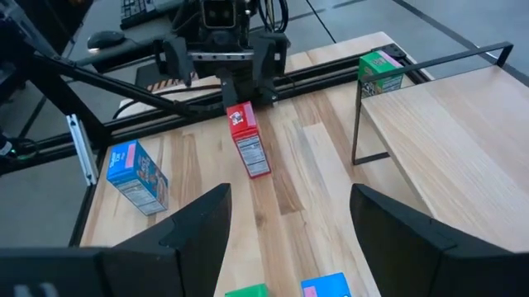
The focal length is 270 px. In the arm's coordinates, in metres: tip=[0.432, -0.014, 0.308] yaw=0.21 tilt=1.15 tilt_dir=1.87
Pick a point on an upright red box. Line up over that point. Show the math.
Upright red box: pixel (246, 140)
Going straight down, the gripper lands: below the picture
Offset right in the picture: about -0.084 m
Offset up in the picture: about 0.250 m
Picture right, in the arm's axes = (cos(yaw), sin(yaw)) = (cos(0.21), sin(0.21)) = (0.978, 0.208)
Picture up, in the arm's axes = (-sin(yaw), cos(yaw)) = (-0.208, 0.978)
Move = offset right * picture right + offset up * picture up = -0.084 * (0.978, 0.208) + 0.250 * (-0.208, 0.978) = (-0.134, 0.227) m
New position = tip + move = (0.432, -0.014) + (-0.134, 0.227) = (0.298, 0.213) m
Length of the move = sqrt((-0.134)^2 + 0.227^2) = 0.264 m
Lined up before moving (within 0.02 m)? 0.264 >= 0.02, so no
